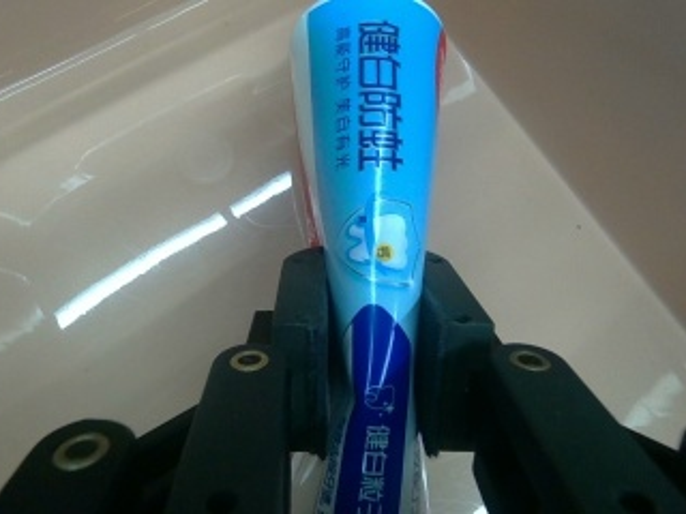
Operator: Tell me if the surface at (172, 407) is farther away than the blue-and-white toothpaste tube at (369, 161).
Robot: yep
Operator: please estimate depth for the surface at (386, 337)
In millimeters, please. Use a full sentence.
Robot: The distance between the lens and the surface at (386, 337) is 81 mm.
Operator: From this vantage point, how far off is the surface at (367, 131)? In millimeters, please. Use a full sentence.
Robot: The surface at (367, 131) sits 84 mm from the camera.
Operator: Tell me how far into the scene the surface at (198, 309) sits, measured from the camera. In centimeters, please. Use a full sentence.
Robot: The surface at (198, 309) appears at a camera distance of 12.1 cm.
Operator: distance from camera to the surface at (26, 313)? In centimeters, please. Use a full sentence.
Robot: The estimated depth of the surface at (26, 313) from the camera is 11.6 cm.
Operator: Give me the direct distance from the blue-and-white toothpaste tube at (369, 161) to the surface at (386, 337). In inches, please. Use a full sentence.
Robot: The distance of the blue-and-white toothpaste tube at (369, 161) from the surface at (386, 337) is about 1.2 in.
